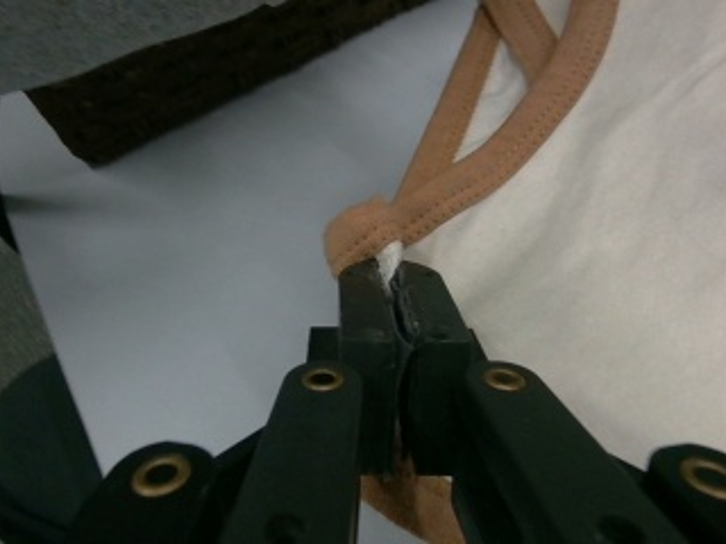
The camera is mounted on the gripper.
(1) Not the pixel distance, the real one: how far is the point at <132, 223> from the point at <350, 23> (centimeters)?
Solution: roughly 15.0 cm
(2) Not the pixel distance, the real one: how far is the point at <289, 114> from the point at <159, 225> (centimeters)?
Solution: roughly 8.1 cm
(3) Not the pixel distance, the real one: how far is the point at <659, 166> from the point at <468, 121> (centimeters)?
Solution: roughly 7.2 cm
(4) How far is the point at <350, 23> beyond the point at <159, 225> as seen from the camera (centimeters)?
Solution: roughly 5.3 cm
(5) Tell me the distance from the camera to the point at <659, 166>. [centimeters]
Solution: roughly 18.6 cm
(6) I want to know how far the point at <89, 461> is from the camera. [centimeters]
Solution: roughly 23.1 cm
